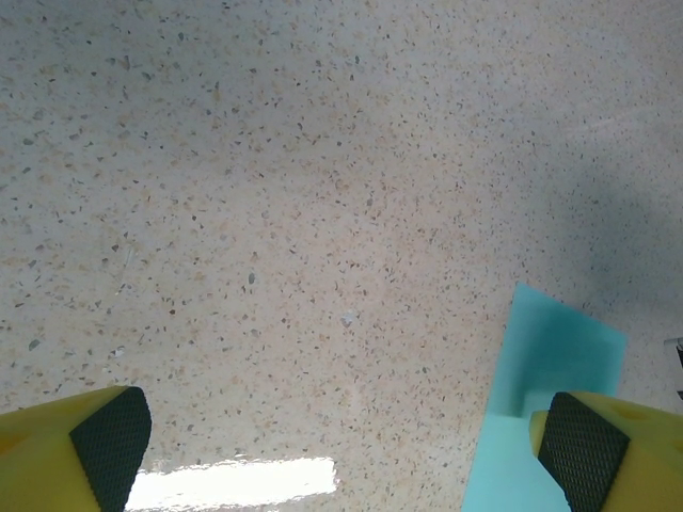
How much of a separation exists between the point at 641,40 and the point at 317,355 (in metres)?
0.462

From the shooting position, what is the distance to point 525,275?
1.090ft

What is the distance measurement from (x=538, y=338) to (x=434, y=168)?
17.5 centimetres

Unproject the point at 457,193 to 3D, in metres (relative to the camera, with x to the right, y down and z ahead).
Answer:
(0.081, -0.043, 0.290)

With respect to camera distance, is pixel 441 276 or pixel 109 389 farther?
pixel 441 276

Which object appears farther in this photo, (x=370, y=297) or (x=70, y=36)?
(x=370, y=297)

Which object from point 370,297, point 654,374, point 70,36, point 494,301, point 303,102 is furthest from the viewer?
point 654,374

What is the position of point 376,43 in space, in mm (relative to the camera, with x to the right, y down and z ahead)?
(21, -129, 251)

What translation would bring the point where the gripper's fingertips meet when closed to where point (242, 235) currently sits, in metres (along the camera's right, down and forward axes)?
(-0.051, -0.045, 0.119)

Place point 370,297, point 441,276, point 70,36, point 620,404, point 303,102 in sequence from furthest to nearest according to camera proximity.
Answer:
point 441,276, point 370,297, point 303,102, point 70,36, point 620,404

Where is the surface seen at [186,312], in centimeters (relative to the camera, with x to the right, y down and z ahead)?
(-7.4, 2.7, 19.9)

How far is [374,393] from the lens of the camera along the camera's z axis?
0.257 m

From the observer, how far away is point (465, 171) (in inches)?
11.56

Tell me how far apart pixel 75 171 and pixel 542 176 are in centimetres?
32.6

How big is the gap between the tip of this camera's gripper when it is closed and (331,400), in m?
0.157

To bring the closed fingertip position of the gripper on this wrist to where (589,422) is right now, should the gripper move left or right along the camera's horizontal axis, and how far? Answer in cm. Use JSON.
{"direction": "right", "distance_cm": 4.5}

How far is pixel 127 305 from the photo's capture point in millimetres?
185

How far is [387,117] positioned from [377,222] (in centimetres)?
6.5

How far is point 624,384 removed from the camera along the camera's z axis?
0.422 metres

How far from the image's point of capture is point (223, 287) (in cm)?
20.8

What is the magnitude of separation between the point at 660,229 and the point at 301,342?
0.441m

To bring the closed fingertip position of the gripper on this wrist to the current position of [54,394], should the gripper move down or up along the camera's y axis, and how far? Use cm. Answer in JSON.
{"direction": "down", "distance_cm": 2.4}

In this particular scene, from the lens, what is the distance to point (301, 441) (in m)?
0.232

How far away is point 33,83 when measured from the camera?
6.51 inches

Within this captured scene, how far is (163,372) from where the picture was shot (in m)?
0.194

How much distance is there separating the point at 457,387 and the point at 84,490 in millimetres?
262

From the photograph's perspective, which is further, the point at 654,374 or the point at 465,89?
the point at 654,374
